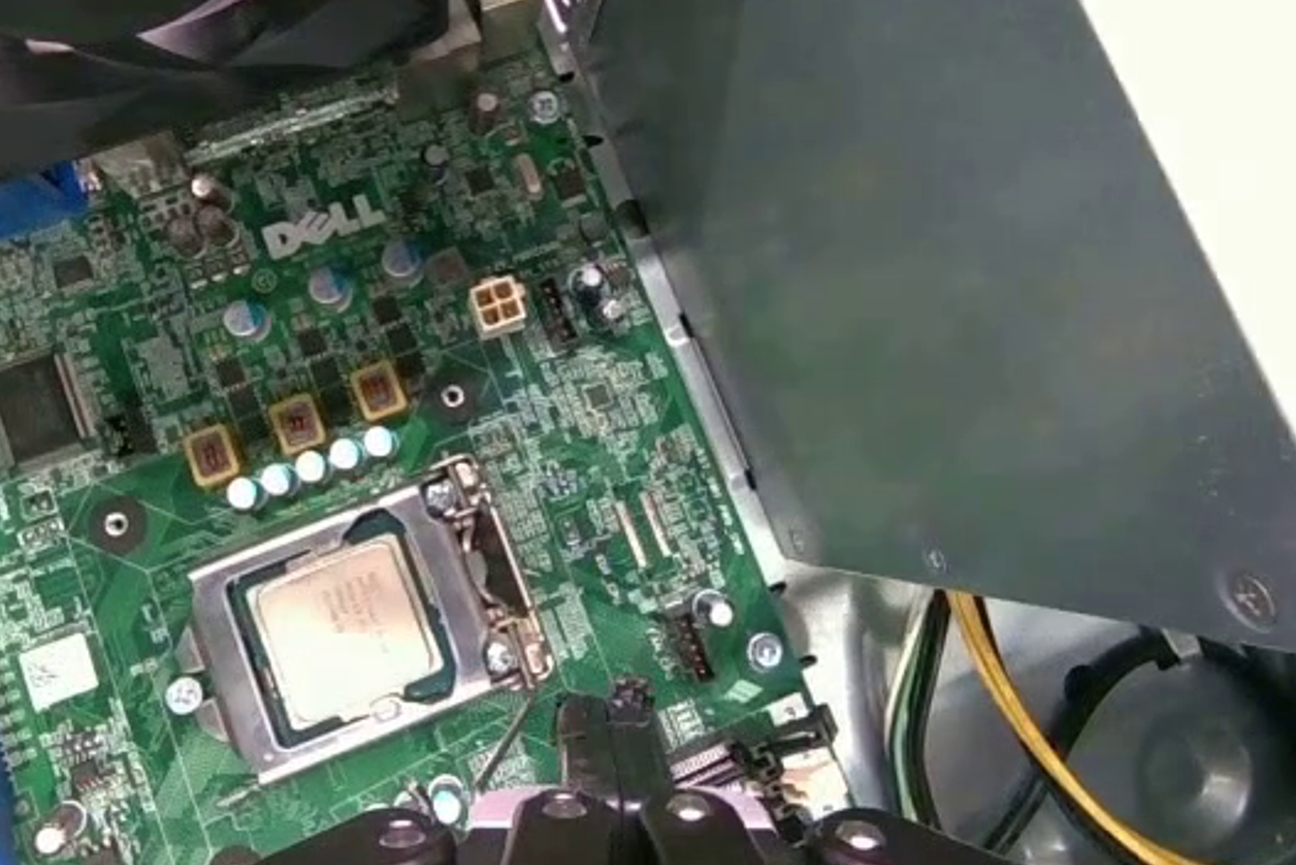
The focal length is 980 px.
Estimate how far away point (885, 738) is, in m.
0.21
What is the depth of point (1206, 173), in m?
0.09
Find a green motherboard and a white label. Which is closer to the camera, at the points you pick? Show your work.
Green motherboard: pixel (375, 292), depth ≈ 21.7 cm
White label: pixel (57, 669), depth ≈ 19.7 cm
Depths: 19.7 < 21.7
Answer: white label
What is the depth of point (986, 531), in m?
0.14
